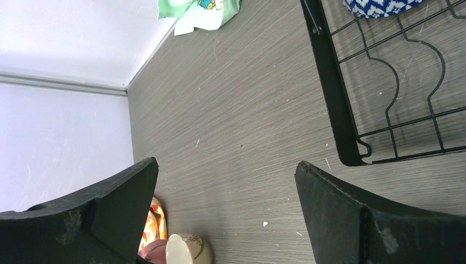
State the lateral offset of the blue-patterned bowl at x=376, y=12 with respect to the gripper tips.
Right 15.6 cm.
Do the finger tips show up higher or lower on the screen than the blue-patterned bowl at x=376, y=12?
Lower.
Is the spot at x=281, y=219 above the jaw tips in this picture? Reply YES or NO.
NO.
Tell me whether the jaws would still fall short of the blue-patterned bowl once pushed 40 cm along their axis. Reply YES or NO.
NO.
